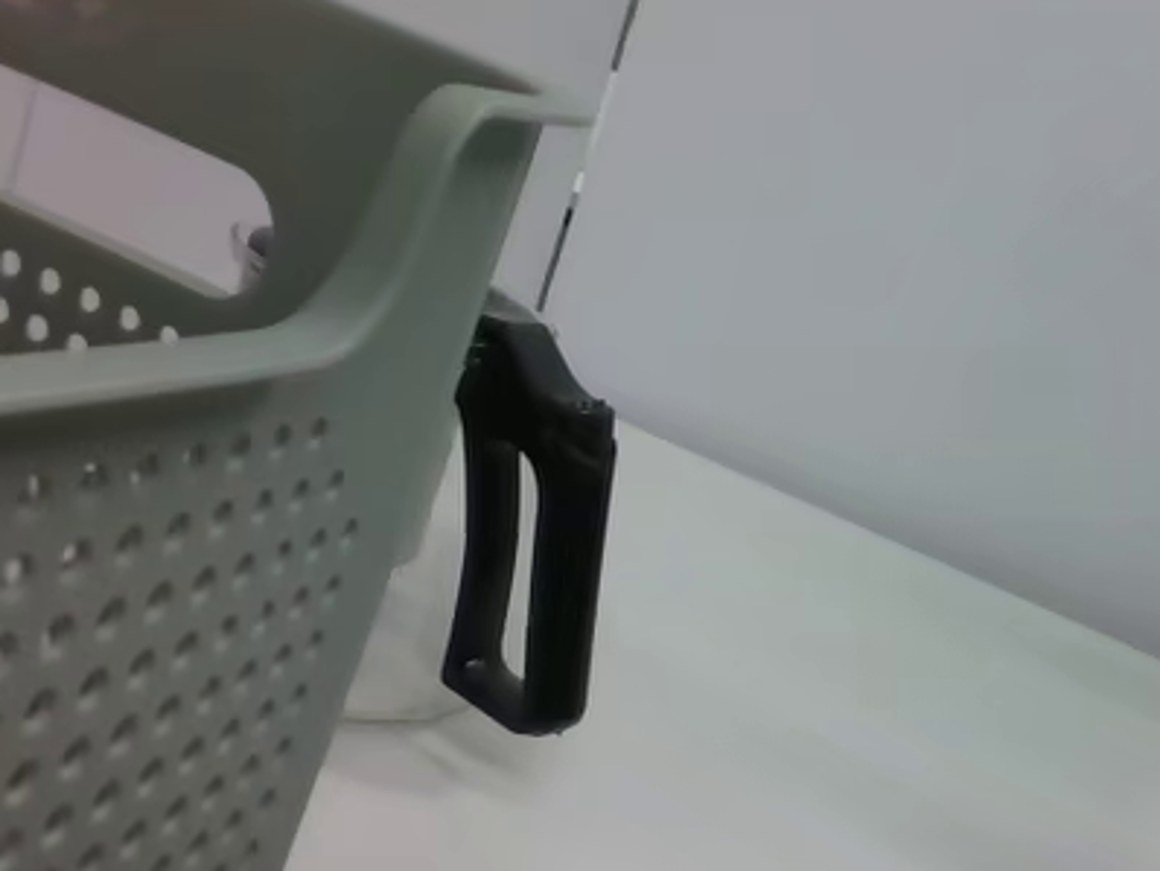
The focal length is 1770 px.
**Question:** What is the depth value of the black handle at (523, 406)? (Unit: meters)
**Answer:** 0.462 m

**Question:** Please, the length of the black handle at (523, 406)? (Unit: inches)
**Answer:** 4.3 in

